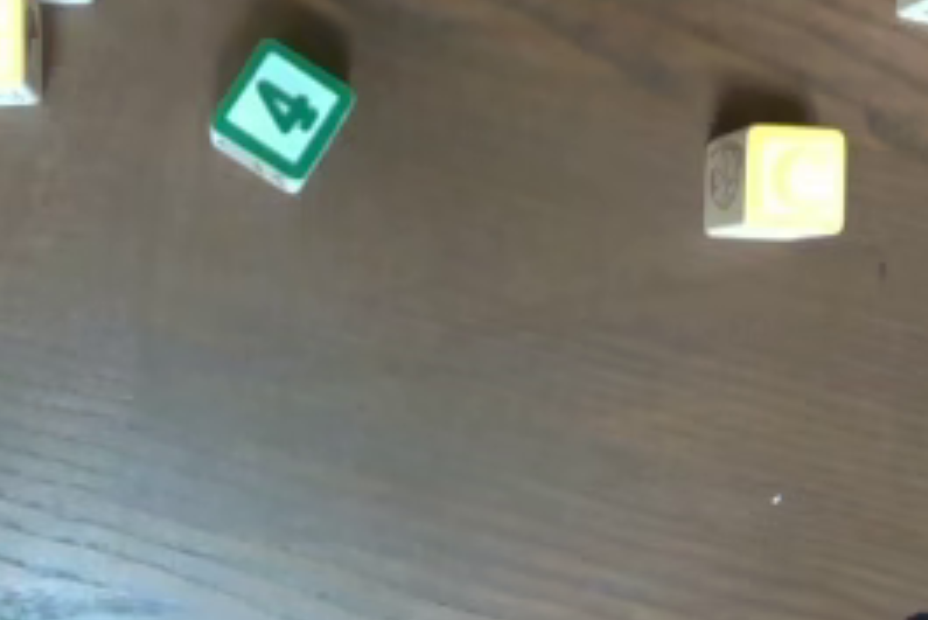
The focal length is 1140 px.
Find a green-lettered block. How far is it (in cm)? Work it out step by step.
Location: (281, 113)
Edges: (248, 165), (315, 66)
Span in the image = √((315 − 248)² + (165 − 66)²) = 120 px
True span ≈ 3.2 cm
Distance from the camera = focal length × true span ÷ span in the image = 1140 × 3.2 ÷ 120 = 30.4 cm
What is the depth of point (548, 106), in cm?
34.6
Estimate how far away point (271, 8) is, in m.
0.339
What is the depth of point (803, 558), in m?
0.349
